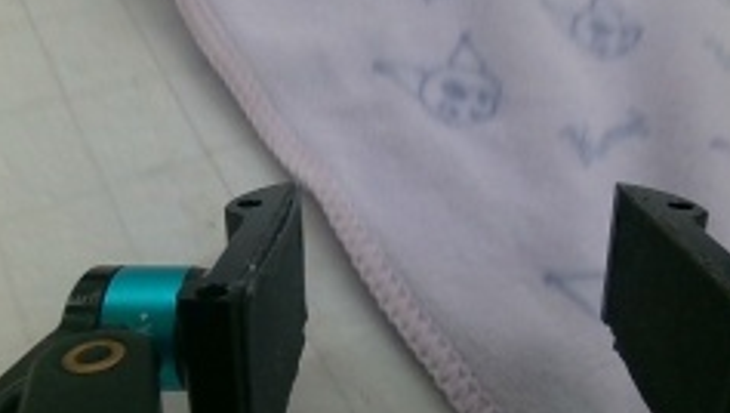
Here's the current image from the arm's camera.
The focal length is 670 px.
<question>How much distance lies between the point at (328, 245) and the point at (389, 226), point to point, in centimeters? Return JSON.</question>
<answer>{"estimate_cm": 1.1}</answer>
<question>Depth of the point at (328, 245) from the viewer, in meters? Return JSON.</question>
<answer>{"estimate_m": 0.113}</answer>
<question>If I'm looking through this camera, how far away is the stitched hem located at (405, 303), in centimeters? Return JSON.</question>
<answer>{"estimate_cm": 11.0}</answer>
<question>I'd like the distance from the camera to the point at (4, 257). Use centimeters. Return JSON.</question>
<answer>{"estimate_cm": 11.4}</answer>
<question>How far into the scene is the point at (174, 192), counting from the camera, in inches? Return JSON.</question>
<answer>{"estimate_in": 5.0}</answer>
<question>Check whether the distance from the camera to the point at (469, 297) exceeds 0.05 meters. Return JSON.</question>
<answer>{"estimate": true}</answer>
